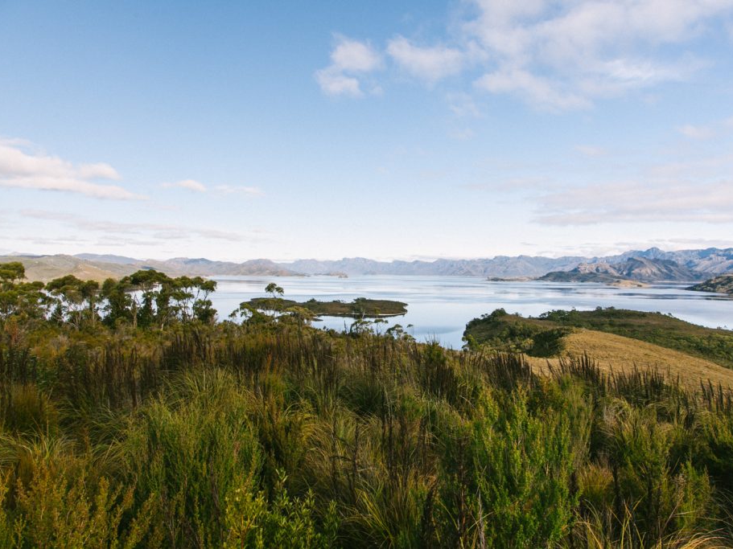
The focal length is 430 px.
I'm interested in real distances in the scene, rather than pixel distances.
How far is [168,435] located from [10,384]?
291 centimetres

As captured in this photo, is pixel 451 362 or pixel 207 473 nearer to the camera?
pixel 207 473

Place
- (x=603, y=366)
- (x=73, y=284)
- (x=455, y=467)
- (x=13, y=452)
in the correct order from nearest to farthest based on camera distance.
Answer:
(x=455, y=467), (x=13, y=452), (x=603, y=366), (x=73, y=284)

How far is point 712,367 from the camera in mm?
16871

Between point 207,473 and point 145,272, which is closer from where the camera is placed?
point 207,473

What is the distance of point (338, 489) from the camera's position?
10.2ft

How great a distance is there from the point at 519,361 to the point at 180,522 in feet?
20.2

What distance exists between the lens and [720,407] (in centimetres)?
614

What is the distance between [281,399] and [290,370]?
1749mm

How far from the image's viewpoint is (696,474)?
354cm

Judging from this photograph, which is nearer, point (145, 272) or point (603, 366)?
point (603, 366)

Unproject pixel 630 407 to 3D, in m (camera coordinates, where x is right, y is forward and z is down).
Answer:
(3.70, 5.84, 1.87)

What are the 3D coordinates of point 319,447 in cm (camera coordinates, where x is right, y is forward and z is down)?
(-44, 399, 162)

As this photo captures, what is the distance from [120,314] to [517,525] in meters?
35.3

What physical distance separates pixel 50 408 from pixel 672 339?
31439 millimetres

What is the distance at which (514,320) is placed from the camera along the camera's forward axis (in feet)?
118

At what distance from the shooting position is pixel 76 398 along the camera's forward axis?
16.7 feet

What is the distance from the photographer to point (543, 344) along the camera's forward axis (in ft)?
76.9

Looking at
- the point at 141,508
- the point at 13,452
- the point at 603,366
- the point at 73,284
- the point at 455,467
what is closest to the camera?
the point at 141,508

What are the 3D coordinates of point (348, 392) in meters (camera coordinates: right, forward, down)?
(-0.23, 5.74, 1.60)

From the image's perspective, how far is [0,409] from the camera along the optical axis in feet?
13.7

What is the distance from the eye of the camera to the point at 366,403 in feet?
18.2

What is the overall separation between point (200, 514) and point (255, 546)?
47 centimetres
